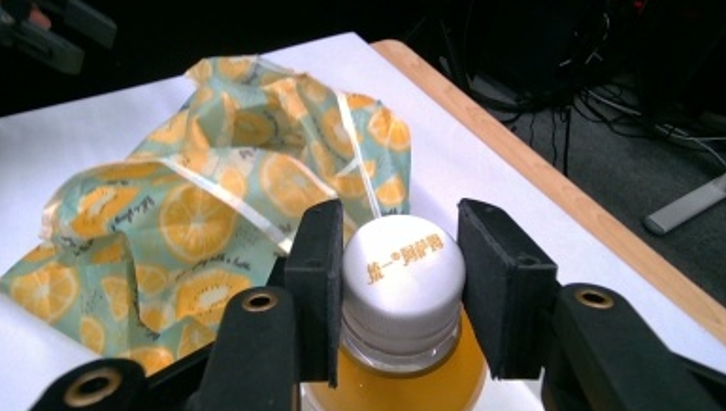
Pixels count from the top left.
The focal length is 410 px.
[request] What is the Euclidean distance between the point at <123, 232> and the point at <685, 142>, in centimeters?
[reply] I get 193 centimeters.
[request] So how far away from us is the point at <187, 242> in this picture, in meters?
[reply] About 0.24 meters.
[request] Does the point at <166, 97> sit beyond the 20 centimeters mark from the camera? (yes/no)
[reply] yes
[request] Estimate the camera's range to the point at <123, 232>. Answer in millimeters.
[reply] The depth is 211 millimeters.
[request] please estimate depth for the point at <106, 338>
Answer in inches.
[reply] 11 inches from the camera.
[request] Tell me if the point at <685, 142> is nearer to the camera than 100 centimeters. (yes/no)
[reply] no
